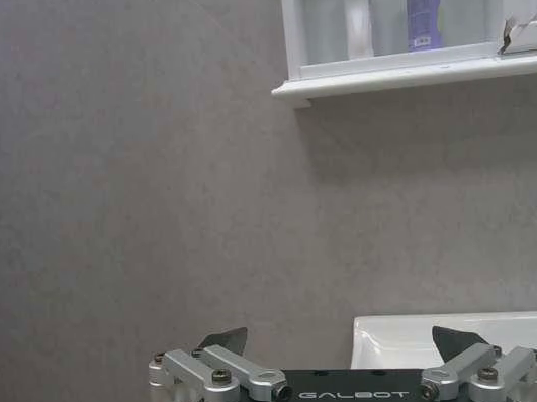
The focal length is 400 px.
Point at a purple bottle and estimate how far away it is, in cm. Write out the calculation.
Pixel: (425, 20)
Edges: (408, 23), (438, 22)
Size in the image = √((438 − 408)² + (23 − 22)²) = 30 px
Actual size ≈ 4.0 cm
Distance from the camera = focal length × actual size / size in the image = 400 × 4.0 / 30 = 53.3 cm
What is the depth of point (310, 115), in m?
0.643
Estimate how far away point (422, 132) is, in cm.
62.3
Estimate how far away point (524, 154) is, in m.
0.607
